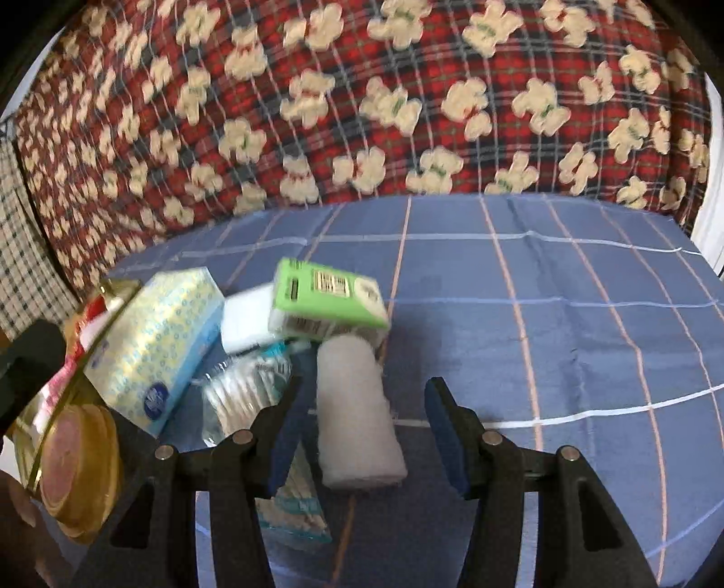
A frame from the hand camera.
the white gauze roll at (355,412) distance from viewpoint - 11.7 cm
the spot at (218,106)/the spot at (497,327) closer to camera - The spot at (497,327)
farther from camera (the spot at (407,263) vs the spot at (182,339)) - The spot at (407,263)
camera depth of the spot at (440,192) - 33.5 cm
